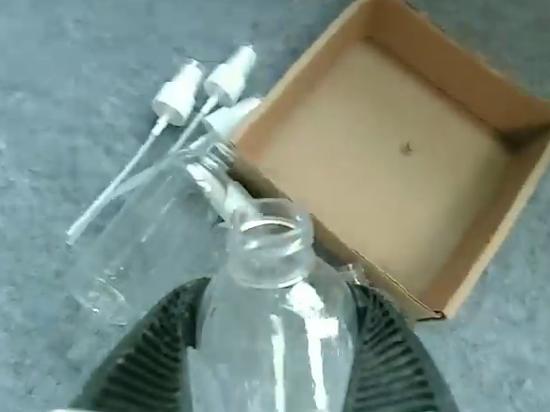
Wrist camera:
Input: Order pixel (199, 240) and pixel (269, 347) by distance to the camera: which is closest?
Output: Pixel (269, 347).
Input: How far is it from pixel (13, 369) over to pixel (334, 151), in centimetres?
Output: Roughly 22.5 cm.
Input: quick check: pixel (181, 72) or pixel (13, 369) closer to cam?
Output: Pixel (13, 369).
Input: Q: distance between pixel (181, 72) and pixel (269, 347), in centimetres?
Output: Roughly 22.1 cm.
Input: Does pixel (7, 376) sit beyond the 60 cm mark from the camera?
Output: No.
